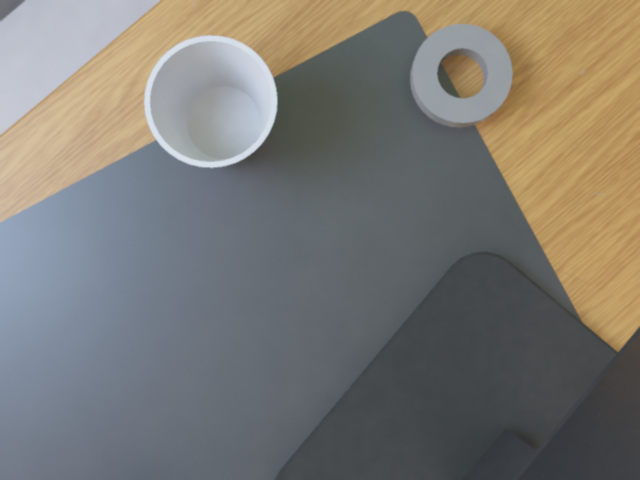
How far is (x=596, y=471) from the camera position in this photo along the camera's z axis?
17.71 inches

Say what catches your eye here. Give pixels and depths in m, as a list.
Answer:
- cup (210, 101): 0.710 m

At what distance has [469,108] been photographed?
2.278 ft

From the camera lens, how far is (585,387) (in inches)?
27.35

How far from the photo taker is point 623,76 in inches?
28.14

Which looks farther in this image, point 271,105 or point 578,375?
point 578,375

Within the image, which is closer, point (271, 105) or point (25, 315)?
point (271, 105)

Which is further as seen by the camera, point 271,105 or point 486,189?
point 486,189

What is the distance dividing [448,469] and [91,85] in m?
0.336

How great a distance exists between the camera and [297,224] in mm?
710

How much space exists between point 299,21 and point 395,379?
23.9 centimetres

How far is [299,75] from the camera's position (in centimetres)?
71.5

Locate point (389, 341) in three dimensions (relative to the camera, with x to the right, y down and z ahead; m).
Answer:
(0.044, 0.064, 0.698)

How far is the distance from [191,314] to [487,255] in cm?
19.3

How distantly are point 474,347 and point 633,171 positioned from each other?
15.4cm

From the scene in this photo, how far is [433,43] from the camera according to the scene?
696 millimetres

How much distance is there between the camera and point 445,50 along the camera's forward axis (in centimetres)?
69.6

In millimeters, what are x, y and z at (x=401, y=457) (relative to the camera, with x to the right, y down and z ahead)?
(51, 137, 693)
